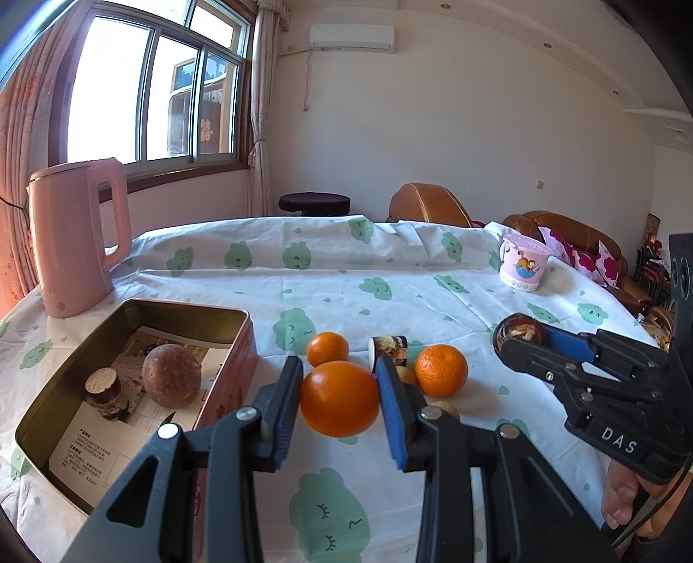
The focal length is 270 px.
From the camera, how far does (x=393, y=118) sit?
6.592 ft

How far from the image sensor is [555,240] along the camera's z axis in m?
1.688

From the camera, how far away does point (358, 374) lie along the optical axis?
104mm

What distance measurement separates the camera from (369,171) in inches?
89.89

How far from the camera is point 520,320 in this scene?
0.142m

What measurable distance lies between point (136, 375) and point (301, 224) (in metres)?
0.337

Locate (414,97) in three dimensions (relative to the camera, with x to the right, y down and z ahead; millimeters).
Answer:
(698, -1849, 1872)

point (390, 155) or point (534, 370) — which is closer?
point (534, 370)

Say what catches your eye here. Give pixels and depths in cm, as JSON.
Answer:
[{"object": "round brown fruit", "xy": [172, 375], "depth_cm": 14.9}, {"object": "orange", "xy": [339, 399], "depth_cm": 9.7}]

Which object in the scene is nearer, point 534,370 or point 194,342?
point 534,370

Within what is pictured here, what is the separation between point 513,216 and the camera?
2.171 meters

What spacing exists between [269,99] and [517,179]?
2.513 meters

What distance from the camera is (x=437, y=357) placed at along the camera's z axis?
0.650ft

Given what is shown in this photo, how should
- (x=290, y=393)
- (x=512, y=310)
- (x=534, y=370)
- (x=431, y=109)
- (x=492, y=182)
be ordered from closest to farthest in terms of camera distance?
(x=290, y=393) → (x=534, y=370) → (x=512, y=310) → (x=431, y=109) → (x=492, y=182)

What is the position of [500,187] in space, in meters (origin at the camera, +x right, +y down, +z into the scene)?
(1.619, -1.094, 2.144)

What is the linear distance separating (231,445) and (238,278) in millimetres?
321

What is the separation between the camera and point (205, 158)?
5.088 feet

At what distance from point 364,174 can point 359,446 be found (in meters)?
2.491
